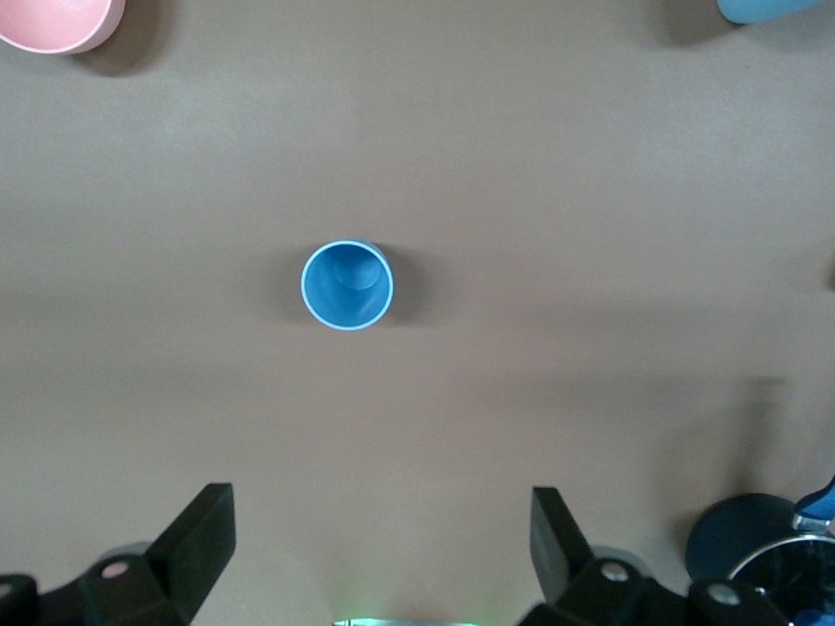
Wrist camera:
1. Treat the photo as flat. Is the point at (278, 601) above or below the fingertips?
Below
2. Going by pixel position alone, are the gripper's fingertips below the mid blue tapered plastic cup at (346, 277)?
Yes
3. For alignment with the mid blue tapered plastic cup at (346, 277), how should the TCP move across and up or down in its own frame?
6.5 cm to the left, 5.6 cm up
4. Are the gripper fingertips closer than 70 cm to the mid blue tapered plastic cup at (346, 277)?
Yes
